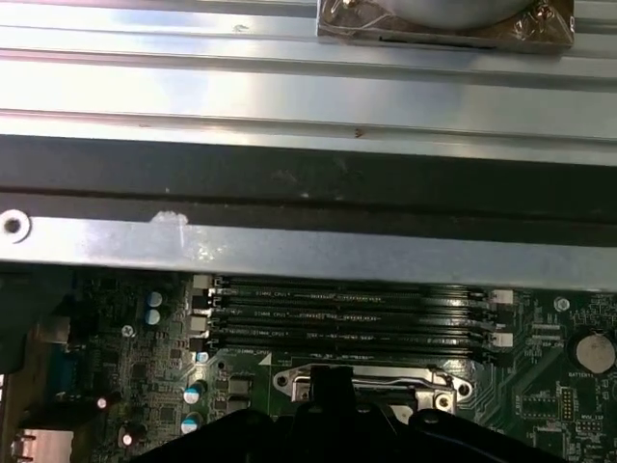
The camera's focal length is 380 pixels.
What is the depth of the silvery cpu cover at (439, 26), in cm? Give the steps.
Physical span ≈ 15.9 cm
Opposite edges: (318, 26), (574, 26)
Span in the image = 574 - 318 = 256 px
Depth = focal length · physical span / span in the image = 380 · 15.9 / 256 = 23.6 cm
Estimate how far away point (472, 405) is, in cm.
19.7
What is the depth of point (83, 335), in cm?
19.2
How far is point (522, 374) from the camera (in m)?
0.198
